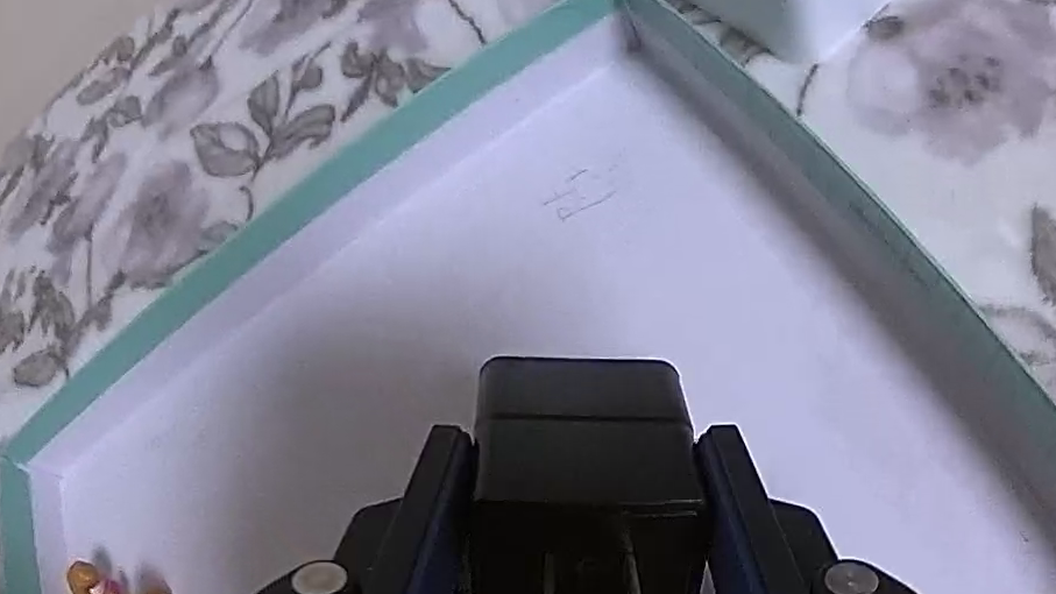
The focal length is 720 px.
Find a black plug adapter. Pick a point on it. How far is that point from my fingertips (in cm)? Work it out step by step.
Where the fingertips would meet: at (581, 455), depth ≈ 12.9 cm
Black plug adapter: at (592, 522), depth ≈ 9.8 cm
Ahead = object depth - fingertip depth = 9.8 - 12.9 = -3.1 cm
Right of the fingertips ≈ 0.1 cm
Down from the fingertips ≈ 0.1 cm
Straight-line distance = sqrt(ahead^2 + right^2 + down^2) = sqrt((-3.1)^2 + 0.1^2 + 0.1^2) = 3.1 cm
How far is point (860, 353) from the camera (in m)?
0.154
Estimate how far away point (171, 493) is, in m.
0.202
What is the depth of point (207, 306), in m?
0.213
